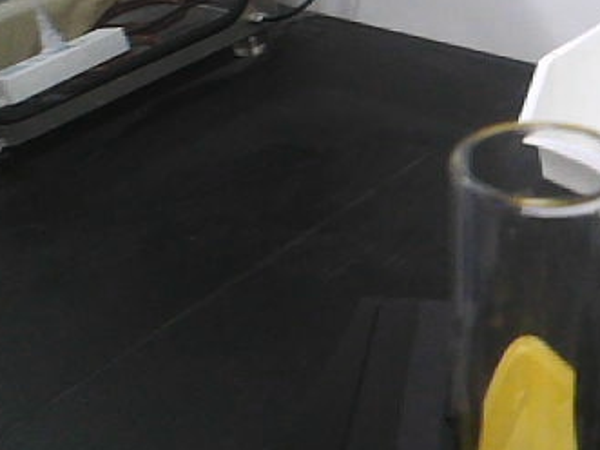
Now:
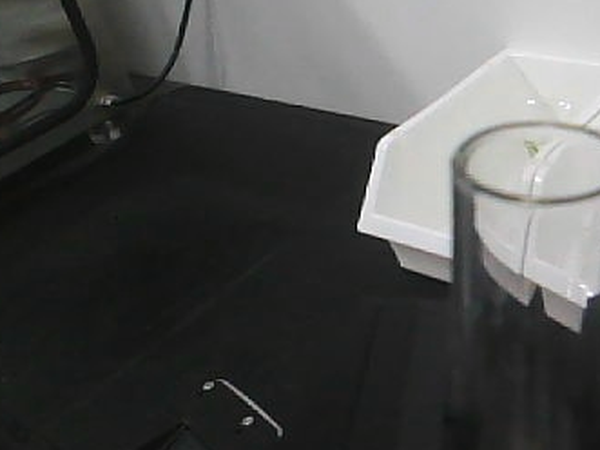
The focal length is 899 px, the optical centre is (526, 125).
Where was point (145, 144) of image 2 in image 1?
[288, 59]
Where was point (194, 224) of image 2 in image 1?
[346, 127]
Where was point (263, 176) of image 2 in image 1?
[404, 94]
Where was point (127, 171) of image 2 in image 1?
[275, 80]
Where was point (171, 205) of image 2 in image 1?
[321, 111]
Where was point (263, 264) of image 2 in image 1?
[415, 163]
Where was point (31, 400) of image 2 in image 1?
[221, 252]
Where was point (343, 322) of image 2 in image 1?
hidden
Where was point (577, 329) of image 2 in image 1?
on the gripper
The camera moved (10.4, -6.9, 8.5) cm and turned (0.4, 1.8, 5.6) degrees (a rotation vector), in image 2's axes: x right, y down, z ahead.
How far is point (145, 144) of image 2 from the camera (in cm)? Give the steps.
In image 1: (288, 59)
Lens distortion: small
Without the rotation = (288, 59) rotated by (-0.4, -1.8, -5.6) degrees = (253, 90)
Parallax in x = 253 - 145 = 108 px
Pixels from centre = 253 - 526 = -273 px
Depth = (focal length * move right - pixels from centre * move ahead) / parallax = (899 * 10.4 - (-273) * 8.5) / 108 = (9349.6 - (-2320.5)) / 108 = 11670.1 / 108 = 108.1 cm
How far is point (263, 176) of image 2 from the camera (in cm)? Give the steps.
In image 1: (404, 94)
Lens distortion: small
Without the rotation = (404, 94) rotated by (-0.4, -1.8, -5.6) degrees = (373, 114)
Parallax in x = 373 - 263 = 110 px
Pixels from centre = 373 - 526 = -153 px
Depth = (focal length * move right - pixels from centre * move ahead) / parallax = (899 * 10.4 - (-153) * 8.5) / 110 = (9349.6 - (-1300.5)) / 110 = 10650.1 / 110 = 96.8 cm
